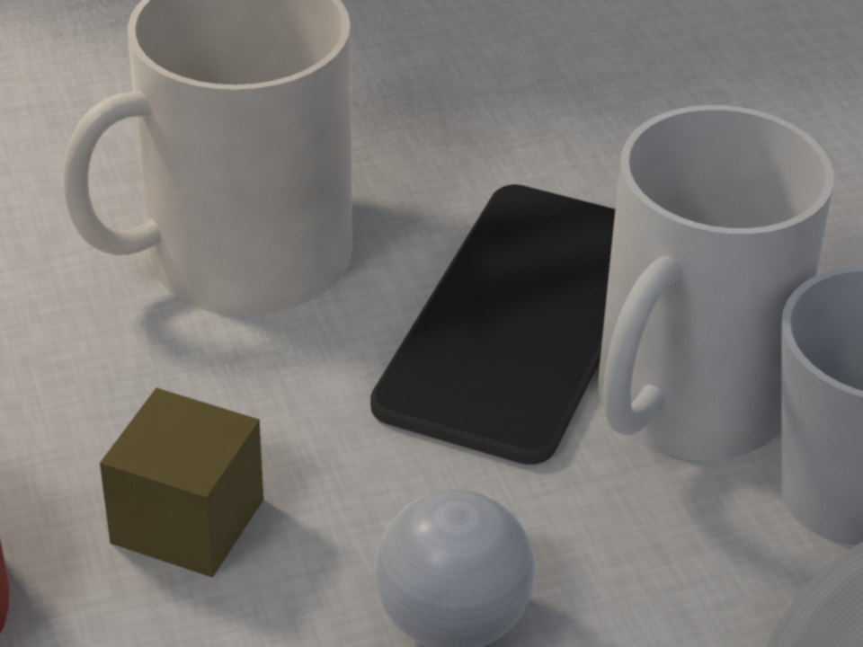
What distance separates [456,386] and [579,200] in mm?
131

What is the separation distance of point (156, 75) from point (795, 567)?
0.985 feet

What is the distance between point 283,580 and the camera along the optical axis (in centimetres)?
72.4

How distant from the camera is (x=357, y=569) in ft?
2.392

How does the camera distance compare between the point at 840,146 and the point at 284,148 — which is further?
the point at 840,146

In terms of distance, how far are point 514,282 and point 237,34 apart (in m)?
0.154

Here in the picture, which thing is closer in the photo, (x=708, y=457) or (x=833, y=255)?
(x=708, y=457)

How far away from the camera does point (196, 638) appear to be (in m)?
0.704

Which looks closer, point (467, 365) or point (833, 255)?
point (467, 365)

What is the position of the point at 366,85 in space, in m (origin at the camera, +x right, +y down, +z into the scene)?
(-0.031, -0.112, 0.955)

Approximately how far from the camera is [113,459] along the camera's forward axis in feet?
2.328

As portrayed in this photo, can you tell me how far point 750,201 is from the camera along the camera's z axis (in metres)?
0.778

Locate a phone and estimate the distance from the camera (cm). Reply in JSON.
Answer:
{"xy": [507, 330], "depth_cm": 81.5}

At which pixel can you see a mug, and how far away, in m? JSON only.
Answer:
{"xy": [707, 277], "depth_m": 0.714}

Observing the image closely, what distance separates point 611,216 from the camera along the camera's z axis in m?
0.872

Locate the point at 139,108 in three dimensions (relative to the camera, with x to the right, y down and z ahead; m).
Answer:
(-0.112, -0.083, 0.780)

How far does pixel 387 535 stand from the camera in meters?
0.686

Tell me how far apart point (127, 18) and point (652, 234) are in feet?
1.243

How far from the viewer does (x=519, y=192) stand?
883mm
